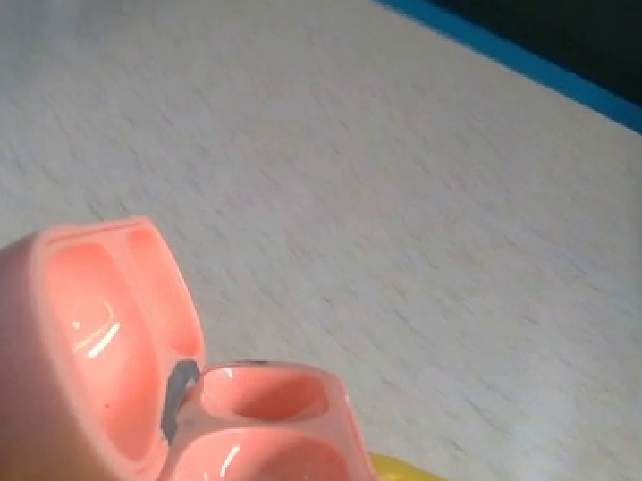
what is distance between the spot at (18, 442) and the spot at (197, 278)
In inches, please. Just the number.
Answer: 12.3
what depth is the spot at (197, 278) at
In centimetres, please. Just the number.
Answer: 36.2
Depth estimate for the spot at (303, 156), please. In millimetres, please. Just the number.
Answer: 461
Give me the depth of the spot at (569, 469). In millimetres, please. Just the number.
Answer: 357
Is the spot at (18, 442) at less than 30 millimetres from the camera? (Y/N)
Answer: N
